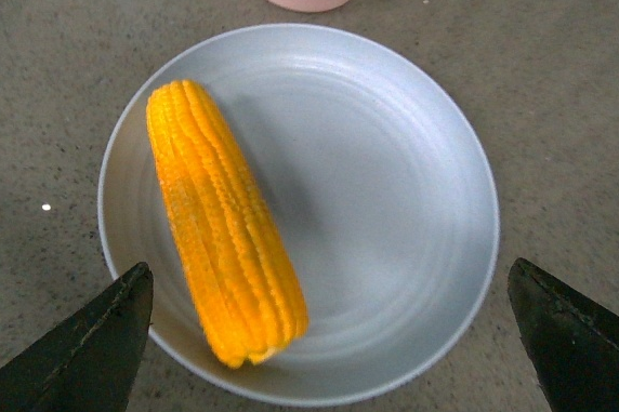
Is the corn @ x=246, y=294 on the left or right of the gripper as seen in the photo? Left.
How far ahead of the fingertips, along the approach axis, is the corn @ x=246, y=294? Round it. 0.07 m in the pointing direction.
